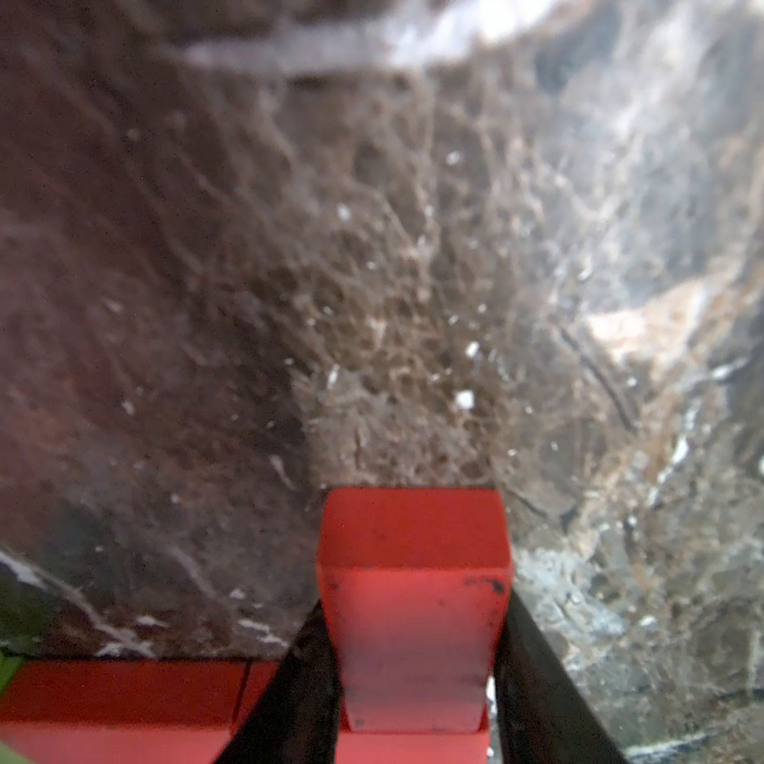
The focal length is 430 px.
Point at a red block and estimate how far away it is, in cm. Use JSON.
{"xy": [416, 550], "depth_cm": 6.6}
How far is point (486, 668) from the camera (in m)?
0.080
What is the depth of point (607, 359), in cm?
6.0
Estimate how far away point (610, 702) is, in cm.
12.3
